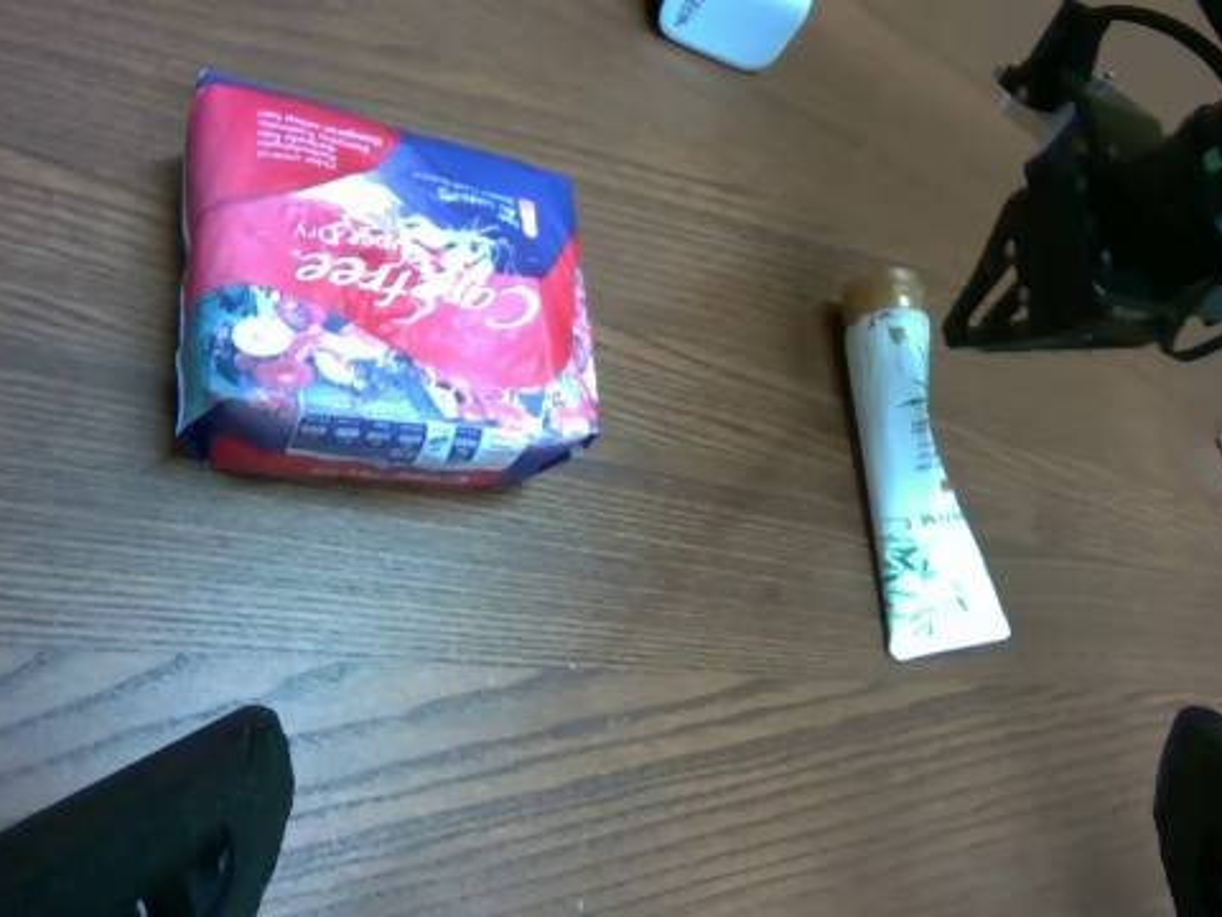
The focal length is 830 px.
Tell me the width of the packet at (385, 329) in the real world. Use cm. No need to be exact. 13 centimeters
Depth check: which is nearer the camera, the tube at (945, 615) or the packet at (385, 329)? the packet
